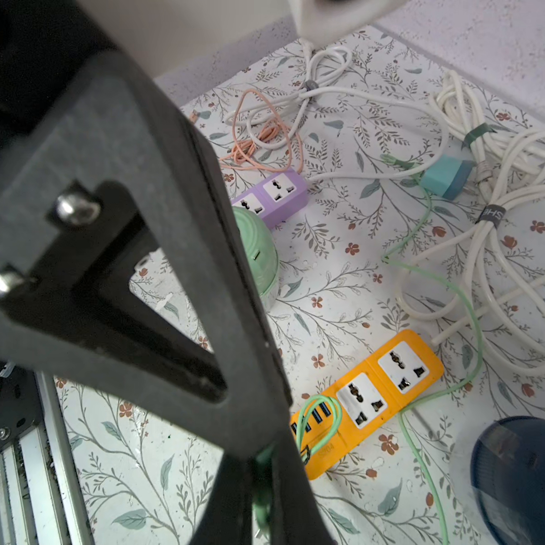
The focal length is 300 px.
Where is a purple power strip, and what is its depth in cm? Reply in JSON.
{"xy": [275, 197], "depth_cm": 39.3}
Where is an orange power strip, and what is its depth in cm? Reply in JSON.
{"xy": [387, 381], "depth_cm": 28.3}
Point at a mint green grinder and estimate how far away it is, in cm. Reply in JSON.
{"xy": [257, 239], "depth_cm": 27.4}
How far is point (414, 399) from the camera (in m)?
0.30
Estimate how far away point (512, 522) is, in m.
0.18
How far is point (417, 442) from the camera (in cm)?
28.5
